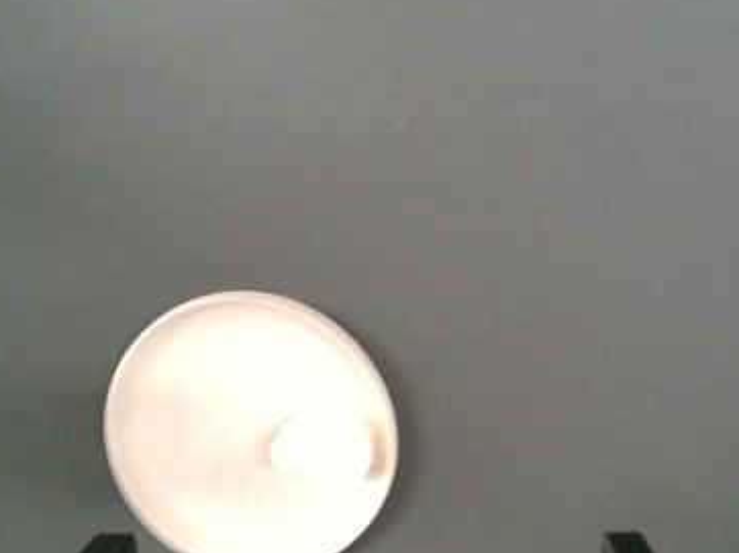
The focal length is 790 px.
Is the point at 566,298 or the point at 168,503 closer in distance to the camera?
the point at 566,298

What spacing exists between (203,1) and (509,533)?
40.8 cm

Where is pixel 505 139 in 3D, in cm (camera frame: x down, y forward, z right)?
(-8.6, 49.5, 8.6)

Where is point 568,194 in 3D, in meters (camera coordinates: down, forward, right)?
(-0.052, 0.495, 0.126)

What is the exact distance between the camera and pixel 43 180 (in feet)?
1.78

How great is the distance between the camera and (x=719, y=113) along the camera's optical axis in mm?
474

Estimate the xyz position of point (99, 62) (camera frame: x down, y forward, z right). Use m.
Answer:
(-0.139, 0.522, -0.176)

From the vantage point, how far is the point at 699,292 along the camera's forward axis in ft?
1.62

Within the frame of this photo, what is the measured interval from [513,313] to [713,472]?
6.77 inches

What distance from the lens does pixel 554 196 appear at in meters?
0.50

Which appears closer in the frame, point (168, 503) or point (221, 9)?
point (221, 9)

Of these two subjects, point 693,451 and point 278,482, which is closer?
point 693,451

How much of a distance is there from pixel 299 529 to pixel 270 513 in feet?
0.08

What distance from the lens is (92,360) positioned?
1.837 feet

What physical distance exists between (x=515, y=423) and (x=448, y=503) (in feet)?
0.24

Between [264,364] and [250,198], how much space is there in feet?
0.36

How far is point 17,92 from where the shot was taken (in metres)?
0.53

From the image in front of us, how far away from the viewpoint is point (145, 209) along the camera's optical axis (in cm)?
53.6

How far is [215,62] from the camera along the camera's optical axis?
1.680ft

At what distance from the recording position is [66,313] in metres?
0.56

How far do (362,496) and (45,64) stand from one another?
1.160 feet
